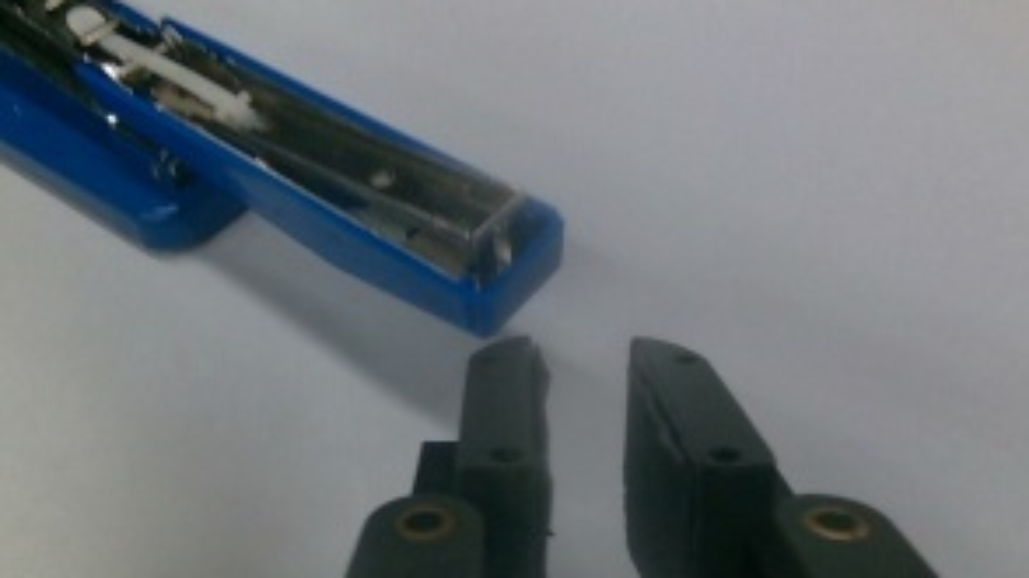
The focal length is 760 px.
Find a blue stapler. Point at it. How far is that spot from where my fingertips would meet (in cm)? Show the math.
Where the fingertips would meet: pixel (573, 397), depth ≈ 11.2 cm
Blue stapler: pixel (155, 124), depth ≈ 15.8 cm
Ahead = object depth − fingertip depth = 15.8 − 11.2 = 4.6 cm
Right of the fingertips ≈ -8.3 cm
Down from the fingertips ≈ -5.4 cm
Distance = √(ahead² + right² + down²) = √(4.6² + (-8.3)² + (-5.4)²) = 10.9 cm
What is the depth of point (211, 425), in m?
0.148
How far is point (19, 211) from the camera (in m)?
0.183
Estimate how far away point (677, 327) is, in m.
0.160
